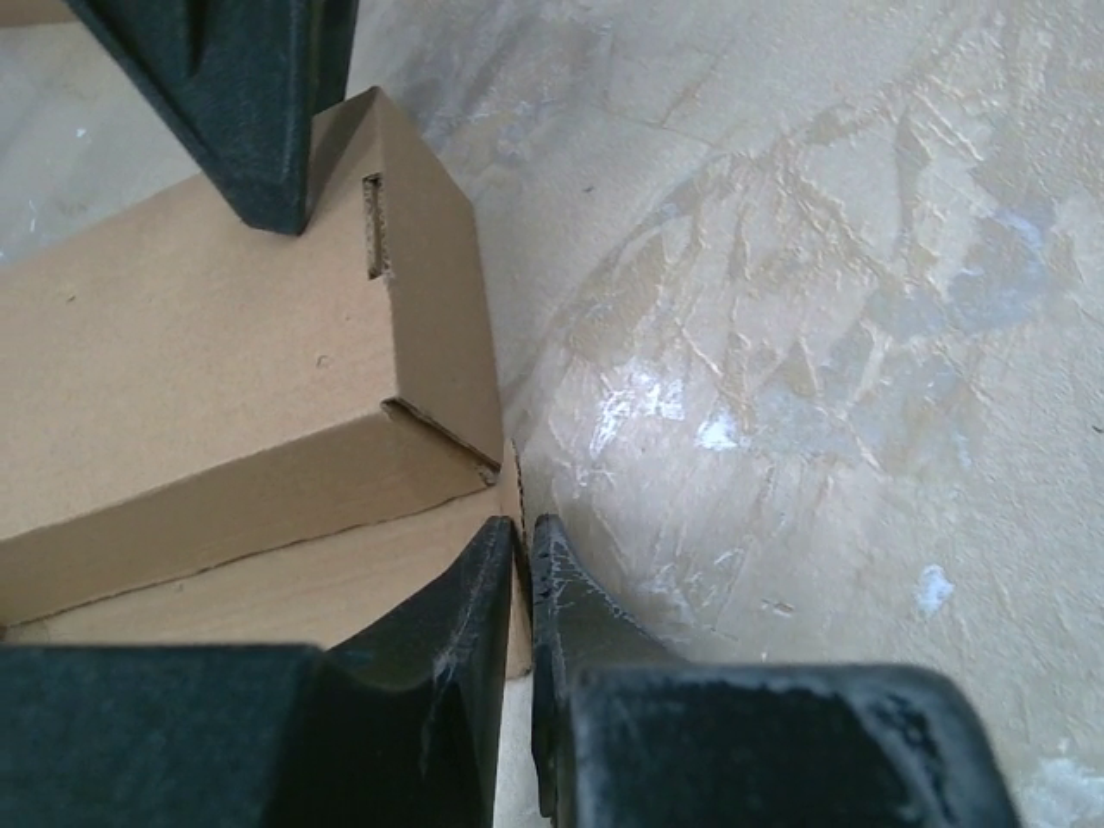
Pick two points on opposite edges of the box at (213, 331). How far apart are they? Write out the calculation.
Actual span ≈ 10.1 cm
Endpoints: (173, 187), (273, 547)
Span in pixels = √((273 - 173)² + (547 - 187)²) = 374 px
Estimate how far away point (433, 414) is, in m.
0.14
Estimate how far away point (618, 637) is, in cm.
8.1
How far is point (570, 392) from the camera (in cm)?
17.6
